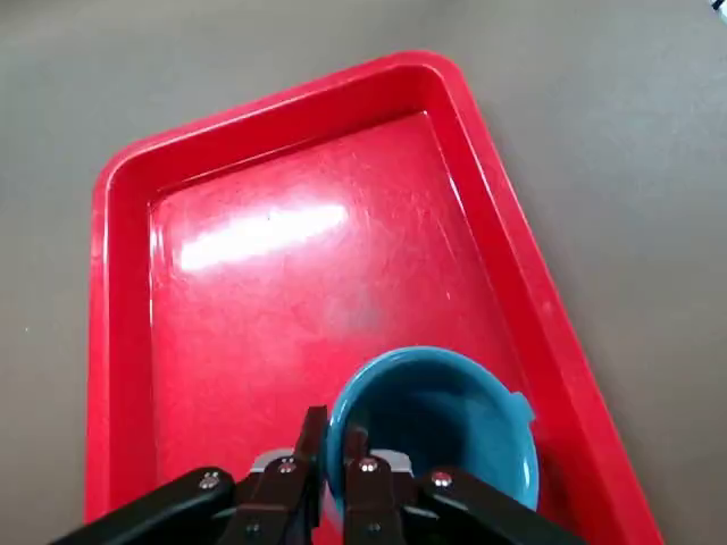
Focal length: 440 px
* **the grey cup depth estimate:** Not in the image.
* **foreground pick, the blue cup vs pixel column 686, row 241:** The blue cup.
